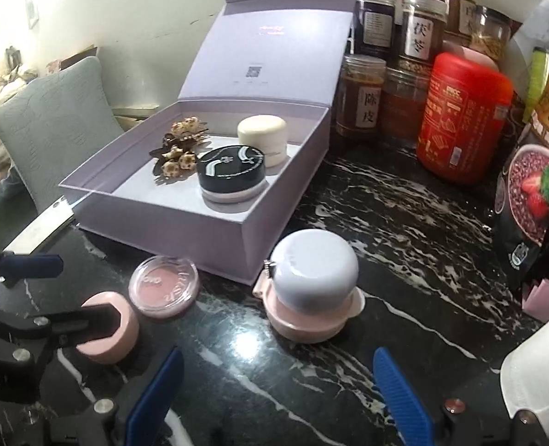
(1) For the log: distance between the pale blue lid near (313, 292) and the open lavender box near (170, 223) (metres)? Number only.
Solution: 0.114
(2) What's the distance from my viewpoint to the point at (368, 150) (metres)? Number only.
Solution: 0.358
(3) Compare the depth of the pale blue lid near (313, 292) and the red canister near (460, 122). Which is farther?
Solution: red canister
